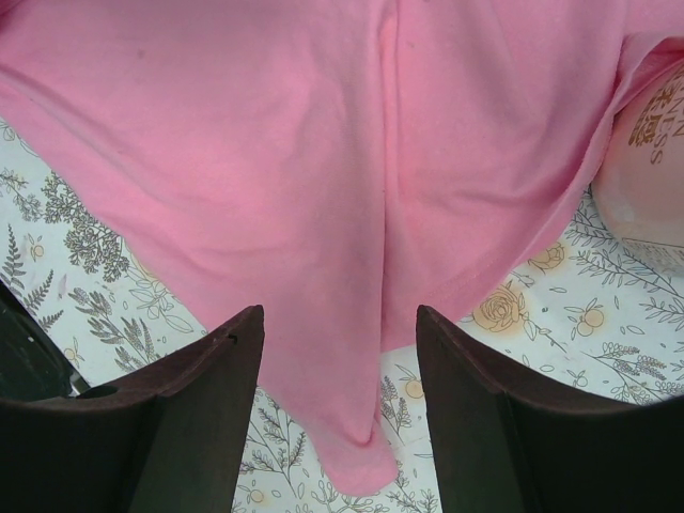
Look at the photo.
approach-axis distance from fingertips to the pink garment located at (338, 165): 10.8 centimetres.
